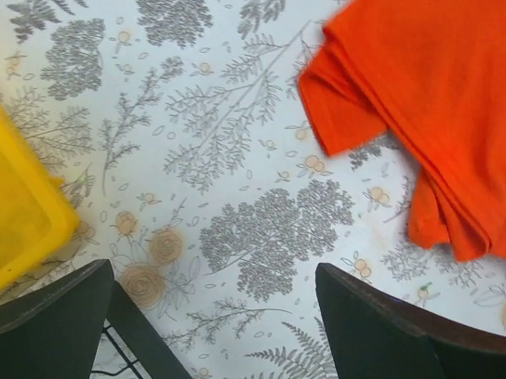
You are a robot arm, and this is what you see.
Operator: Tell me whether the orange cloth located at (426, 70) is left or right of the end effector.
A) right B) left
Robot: A
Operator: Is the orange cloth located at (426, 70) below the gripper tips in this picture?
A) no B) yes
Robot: A
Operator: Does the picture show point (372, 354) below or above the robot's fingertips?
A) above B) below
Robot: B
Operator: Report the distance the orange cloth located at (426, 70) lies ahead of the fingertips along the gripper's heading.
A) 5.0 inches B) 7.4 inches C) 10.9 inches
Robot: B
